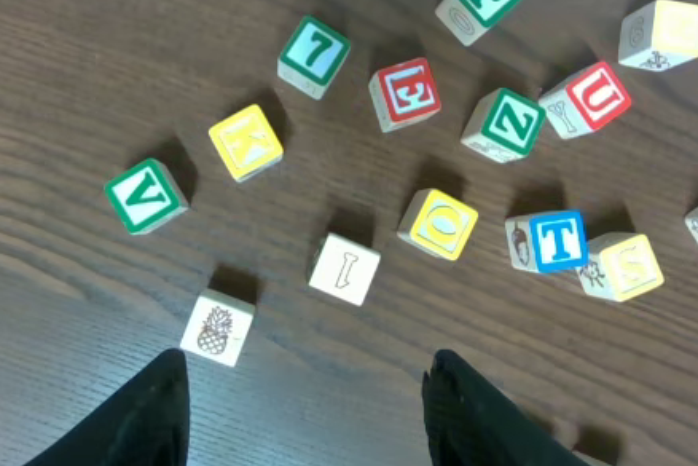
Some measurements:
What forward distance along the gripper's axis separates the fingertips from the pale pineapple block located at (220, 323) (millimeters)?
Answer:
140 mm
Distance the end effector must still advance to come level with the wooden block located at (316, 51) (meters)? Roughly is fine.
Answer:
0.21 m
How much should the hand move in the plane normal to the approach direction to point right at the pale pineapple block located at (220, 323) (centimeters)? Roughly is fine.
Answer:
left 4 cm; down 10 cm
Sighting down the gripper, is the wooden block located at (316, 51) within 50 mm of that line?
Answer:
yes
